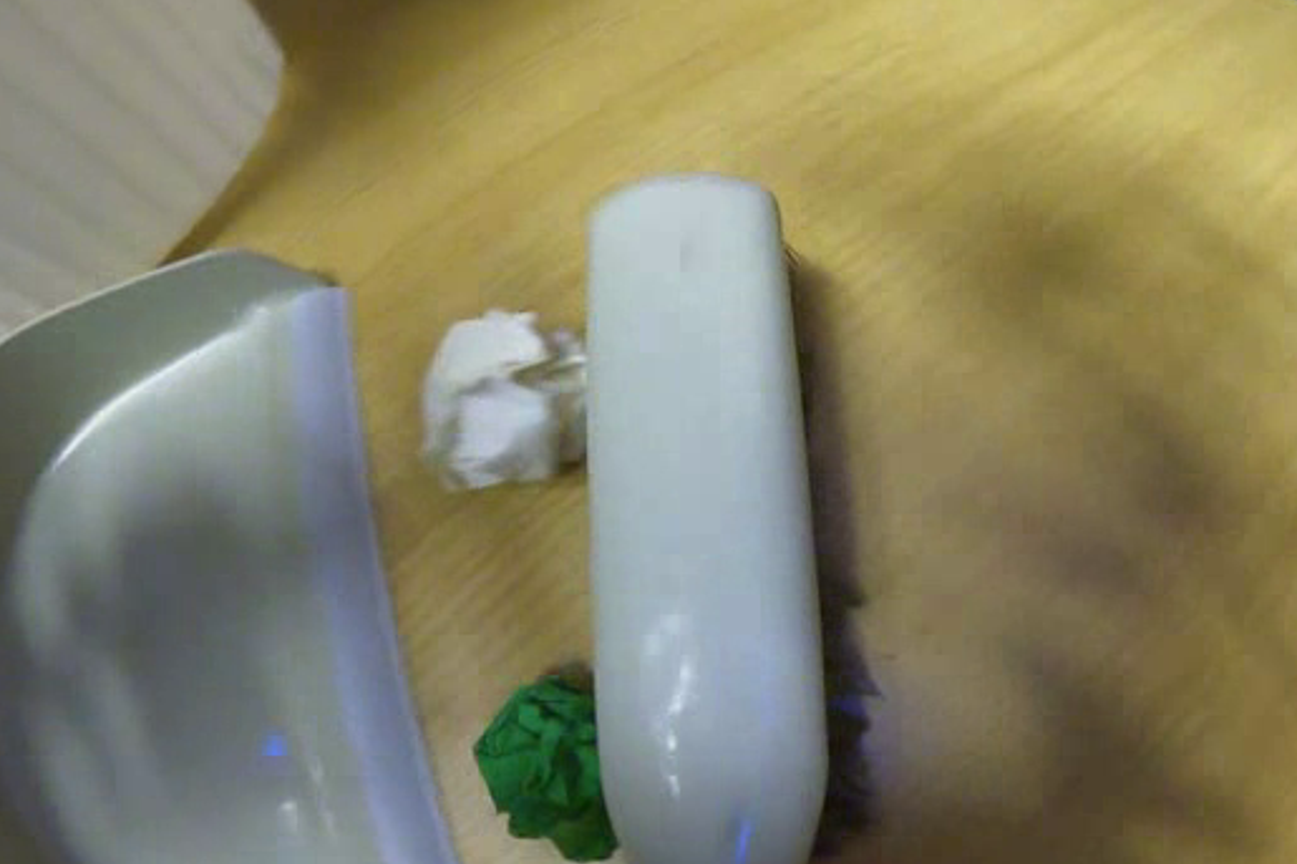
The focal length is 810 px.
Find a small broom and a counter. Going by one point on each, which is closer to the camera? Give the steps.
Small broom: at (701, 512), depth ≈ 10.6 cm
Counter: at (1285, 462), depth ≈ 14.7 cm
Depths: 10.6 < 14.7
Closer: small broom
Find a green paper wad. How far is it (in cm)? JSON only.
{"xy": [545, 767], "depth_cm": 14.9}
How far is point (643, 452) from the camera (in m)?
0.11
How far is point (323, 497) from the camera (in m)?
0.18
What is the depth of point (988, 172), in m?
0.16
